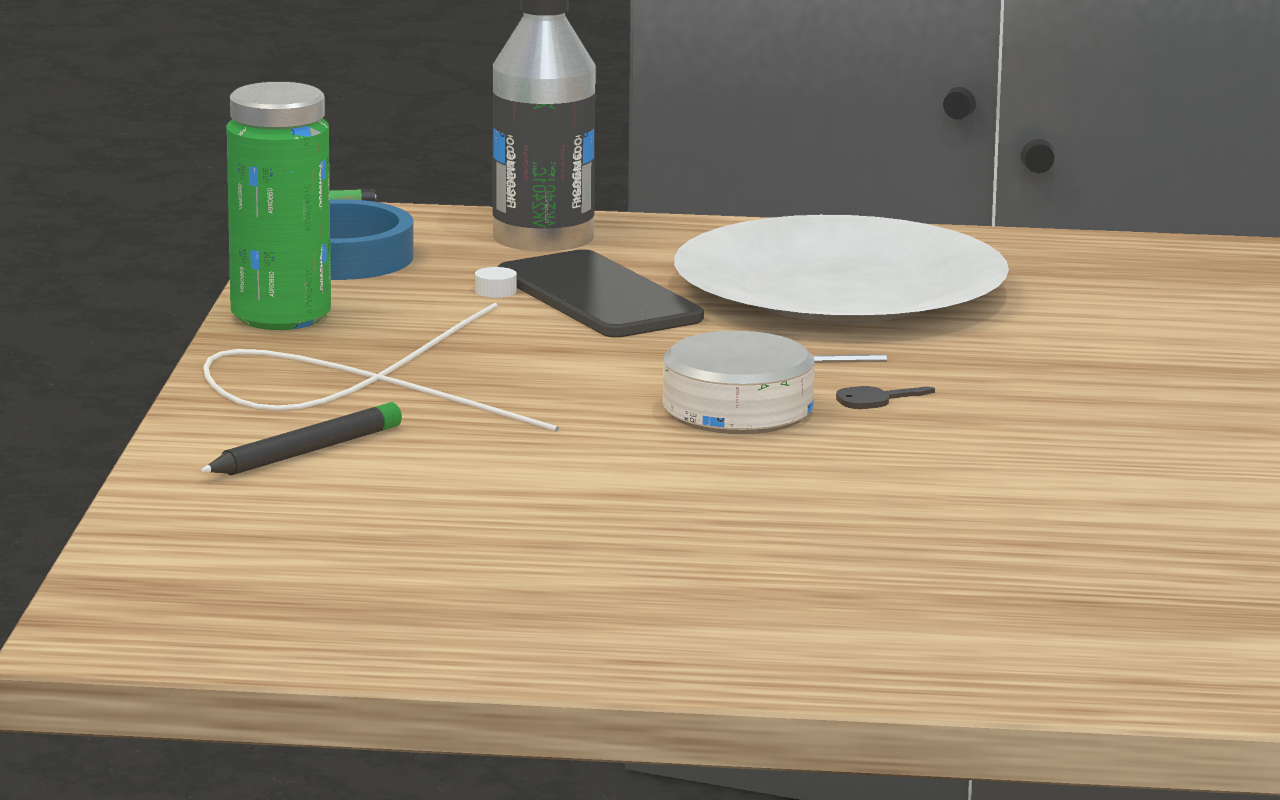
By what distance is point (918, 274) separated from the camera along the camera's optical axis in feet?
8.591

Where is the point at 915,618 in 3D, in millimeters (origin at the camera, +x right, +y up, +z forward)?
(137, -108, 2098)

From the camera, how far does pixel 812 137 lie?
3600 millimetres

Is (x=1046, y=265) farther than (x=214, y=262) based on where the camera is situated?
No

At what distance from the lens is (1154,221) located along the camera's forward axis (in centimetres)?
342.0

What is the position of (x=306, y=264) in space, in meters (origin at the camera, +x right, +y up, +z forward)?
(-0.197, 0.080, 2.499)

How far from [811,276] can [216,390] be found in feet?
1.345

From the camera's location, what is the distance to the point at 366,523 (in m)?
2.213

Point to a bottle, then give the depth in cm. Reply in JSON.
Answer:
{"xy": [543, 134], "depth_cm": 264.3}

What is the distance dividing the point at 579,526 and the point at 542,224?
484 millimetres

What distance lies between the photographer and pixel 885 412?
238.7 centimetres

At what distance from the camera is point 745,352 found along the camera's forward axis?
2.375m

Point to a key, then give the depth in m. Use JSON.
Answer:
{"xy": [875, 396], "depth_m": 2.402}

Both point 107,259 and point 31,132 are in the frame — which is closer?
point 107,259

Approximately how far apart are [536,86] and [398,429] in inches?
14.15

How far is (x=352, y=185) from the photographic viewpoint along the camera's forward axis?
563.5cm

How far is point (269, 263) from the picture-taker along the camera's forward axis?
8.180 ft

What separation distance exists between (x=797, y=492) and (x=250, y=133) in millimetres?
428

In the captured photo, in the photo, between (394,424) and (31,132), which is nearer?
(394,424)
